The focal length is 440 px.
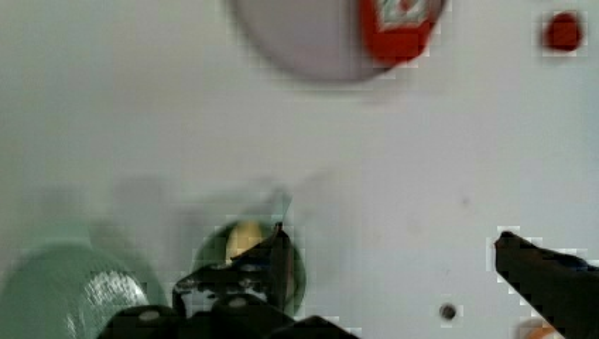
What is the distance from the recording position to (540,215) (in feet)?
1.553

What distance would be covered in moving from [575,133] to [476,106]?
0.369 feet

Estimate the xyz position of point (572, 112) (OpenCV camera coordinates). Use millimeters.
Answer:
(289, -57, 475)

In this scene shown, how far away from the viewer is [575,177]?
0.475m

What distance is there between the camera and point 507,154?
47.3 centimetres

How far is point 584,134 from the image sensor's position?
0.476m

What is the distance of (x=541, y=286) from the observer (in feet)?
0.460

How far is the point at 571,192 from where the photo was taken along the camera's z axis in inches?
18.67

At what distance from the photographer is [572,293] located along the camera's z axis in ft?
0.407

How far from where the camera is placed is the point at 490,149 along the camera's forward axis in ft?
1.549

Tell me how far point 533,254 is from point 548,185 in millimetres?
377

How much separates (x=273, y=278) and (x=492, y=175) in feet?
1.355

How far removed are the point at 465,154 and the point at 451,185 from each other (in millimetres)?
37

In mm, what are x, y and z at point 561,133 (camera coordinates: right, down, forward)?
(277, -34, 474)

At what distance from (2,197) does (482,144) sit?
0.503m

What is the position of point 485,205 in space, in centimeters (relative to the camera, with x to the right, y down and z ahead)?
(19.3, 4.4, 47.2)

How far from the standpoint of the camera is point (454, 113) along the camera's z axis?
471 mm

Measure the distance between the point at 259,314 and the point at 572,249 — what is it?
0.485 m
